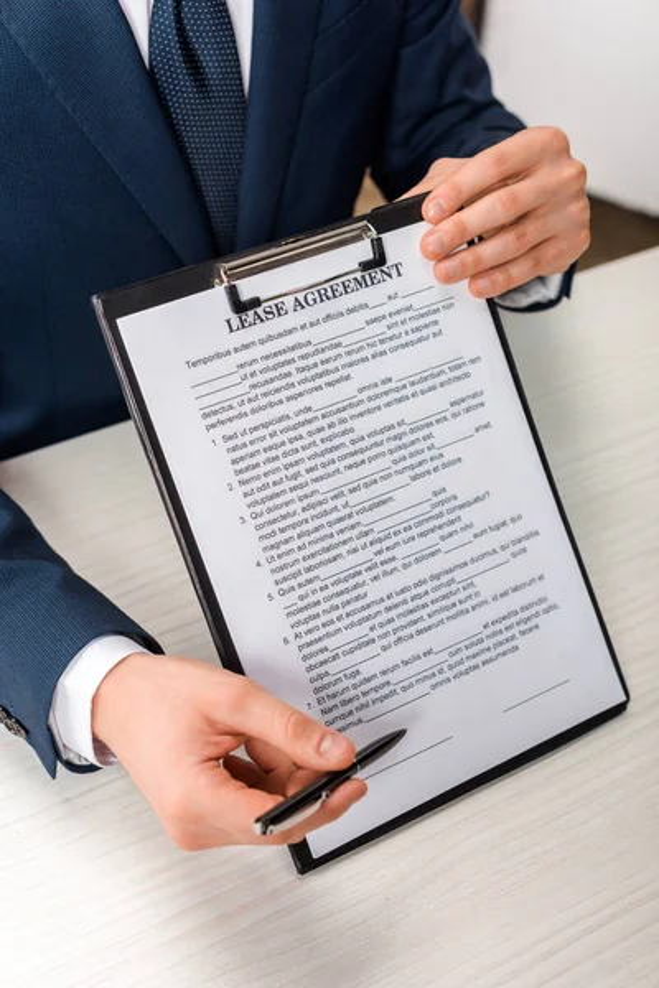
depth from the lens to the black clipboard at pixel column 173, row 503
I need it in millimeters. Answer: about 715 millimeters
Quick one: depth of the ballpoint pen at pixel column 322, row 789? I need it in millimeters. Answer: about 672 millimeters
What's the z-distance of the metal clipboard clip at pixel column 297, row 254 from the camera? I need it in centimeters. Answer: about 73.2 centimeters
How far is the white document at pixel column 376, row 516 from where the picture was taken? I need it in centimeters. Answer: about 74.9 centimeters
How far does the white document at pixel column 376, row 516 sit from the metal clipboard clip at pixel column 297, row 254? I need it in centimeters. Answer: about 14.5 centimeters
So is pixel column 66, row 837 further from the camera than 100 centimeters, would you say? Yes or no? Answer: no
